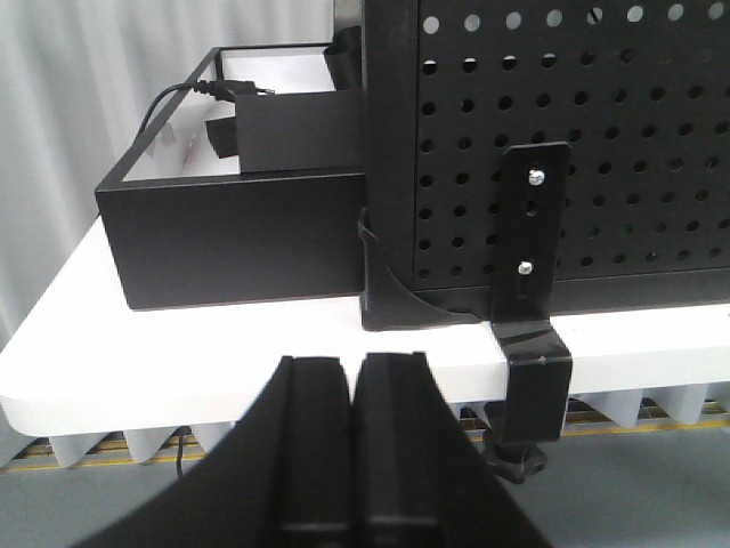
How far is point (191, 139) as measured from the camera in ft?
1.507

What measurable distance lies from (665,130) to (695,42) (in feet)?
0.120

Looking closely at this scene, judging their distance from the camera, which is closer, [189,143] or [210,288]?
[210,288]

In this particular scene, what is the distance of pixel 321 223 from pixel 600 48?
0.484 feet

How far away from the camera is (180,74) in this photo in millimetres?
926

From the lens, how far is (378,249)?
0.868 feet

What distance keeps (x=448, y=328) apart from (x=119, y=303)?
0.599ft

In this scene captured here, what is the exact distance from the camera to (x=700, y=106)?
24.1 centimetres

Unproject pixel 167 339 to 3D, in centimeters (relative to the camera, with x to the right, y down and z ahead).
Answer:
(-9.3, 4.5, 28.9)

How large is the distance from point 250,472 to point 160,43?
0.947 metres

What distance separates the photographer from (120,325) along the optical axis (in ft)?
0.982

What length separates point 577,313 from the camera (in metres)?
0.290

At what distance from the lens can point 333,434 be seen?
0.286ft

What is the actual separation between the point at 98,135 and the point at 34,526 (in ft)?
2.617

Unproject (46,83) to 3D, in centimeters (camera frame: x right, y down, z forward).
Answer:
(-47.8, -26.6, 89.0)

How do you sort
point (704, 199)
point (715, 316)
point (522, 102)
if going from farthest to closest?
point (715, 316), point (704, 199), point (522, 102)

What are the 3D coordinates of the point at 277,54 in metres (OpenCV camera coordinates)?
(-0.079, -0.217, 0.616)

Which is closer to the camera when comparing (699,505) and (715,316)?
(715,316)

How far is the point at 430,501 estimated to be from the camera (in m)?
0.072

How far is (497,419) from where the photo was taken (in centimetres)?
28.6

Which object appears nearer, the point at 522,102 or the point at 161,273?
the point at 522,102

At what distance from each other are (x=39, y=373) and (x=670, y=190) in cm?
30.7

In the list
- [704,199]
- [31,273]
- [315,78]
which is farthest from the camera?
[31,273]
